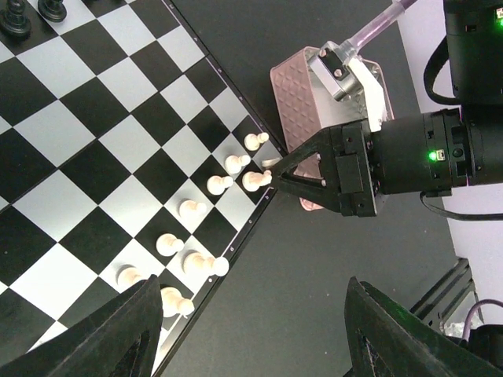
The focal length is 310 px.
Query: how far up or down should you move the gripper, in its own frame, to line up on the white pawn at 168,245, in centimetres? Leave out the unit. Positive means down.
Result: 5.7
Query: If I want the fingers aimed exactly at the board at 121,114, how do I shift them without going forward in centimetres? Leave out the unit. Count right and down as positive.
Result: (-9.7, -2.6)
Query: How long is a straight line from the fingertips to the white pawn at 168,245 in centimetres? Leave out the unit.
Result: 13.5
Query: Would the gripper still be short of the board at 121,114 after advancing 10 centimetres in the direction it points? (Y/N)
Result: Y
